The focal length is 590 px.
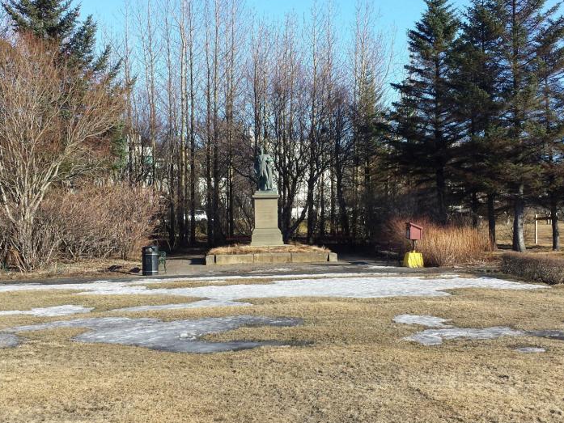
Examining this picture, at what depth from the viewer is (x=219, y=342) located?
8.16 metres

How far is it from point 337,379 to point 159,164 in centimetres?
3452

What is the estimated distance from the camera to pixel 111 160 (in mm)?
29229

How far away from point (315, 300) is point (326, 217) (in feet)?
91.5

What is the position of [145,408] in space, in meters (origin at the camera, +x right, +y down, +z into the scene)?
(-1.18, 1.71, 5.08)

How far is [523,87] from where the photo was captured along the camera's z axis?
90.0 ft

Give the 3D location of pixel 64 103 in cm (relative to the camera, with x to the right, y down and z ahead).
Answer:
(-884, -440, 2374)

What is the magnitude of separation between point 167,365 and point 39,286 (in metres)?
10.9

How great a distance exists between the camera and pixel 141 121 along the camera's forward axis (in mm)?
38729

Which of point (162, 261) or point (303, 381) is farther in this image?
point (162, 261)

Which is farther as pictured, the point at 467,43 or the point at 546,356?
the point at 467,43

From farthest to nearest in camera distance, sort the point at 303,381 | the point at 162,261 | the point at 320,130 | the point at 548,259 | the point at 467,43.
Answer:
the point at 320,130
the point at 467,43
the point at 162,261
the point at 548,259
the point at 303,381

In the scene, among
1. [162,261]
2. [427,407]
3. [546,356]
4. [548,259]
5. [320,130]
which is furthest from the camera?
[320,130]

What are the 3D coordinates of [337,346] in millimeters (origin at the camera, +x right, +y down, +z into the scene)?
(706, 1735, 7562)

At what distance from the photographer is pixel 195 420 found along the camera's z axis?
479 centimetres

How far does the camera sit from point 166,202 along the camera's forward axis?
3582cm

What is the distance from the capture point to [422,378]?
19.4 feet

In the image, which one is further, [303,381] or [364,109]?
[364,109]

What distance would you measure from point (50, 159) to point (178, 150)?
1755 cm

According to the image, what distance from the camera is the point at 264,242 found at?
26490 mm

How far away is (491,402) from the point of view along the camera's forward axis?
16.8ft

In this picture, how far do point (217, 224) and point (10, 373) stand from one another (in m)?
30.6

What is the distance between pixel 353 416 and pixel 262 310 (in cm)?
596
